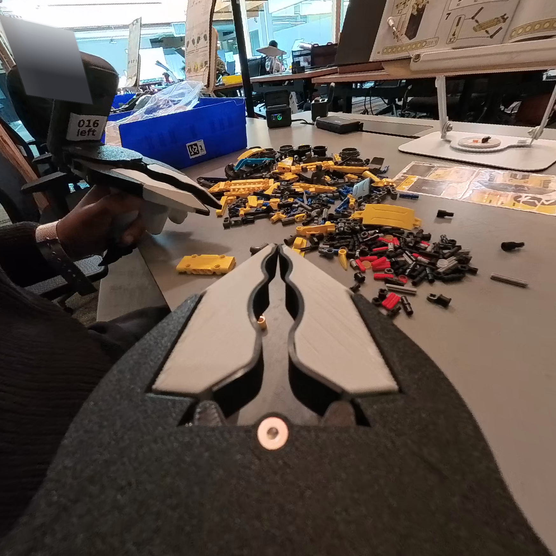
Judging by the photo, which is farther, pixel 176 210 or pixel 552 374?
pixel 176 210

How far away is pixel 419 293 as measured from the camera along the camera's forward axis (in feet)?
0.686

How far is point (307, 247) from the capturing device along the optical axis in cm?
26.8

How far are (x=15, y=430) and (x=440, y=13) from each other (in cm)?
62.1

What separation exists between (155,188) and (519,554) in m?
0.297

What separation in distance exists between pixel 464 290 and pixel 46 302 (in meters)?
0.353

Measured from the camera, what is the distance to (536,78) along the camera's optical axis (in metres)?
1.246

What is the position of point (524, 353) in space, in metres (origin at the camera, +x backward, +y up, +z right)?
(-0.161, -0.047, 0.155)

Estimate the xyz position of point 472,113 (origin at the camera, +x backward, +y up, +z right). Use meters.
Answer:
(-1.944, 1.289, 1.511)

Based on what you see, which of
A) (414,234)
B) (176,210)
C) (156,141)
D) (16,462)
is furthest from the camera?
(156,141)

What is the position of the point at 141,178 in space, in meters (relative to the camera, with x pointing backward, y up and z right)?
(-0.259, 0.102, -0.139)

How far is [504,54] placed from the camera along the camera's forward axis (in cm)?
30.8

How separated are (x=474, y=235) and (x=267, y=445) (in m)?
0.301

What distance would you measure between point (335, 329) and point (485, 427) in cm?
12.0

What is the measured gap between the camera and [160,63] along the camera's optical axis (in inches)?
186.37

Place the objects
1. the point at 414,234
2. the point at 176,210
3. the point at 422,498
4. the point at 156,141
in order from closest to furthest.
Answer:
the point at 422,498, the point at 414,234, the point at 176,210, the point at 156,141

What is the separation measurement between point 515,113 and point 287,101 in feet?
12.682

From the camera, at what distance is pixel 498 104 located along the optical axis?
5.068 ft

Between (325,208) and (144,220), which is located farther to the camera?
(325,208)

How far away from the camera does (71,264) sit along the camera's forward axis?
0.950 feet

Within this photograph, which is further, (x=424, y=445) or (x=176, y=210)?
(x=176, y=210)

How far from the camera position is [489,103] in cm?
155.4

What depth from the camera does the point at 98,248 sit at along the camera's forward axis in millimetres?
318
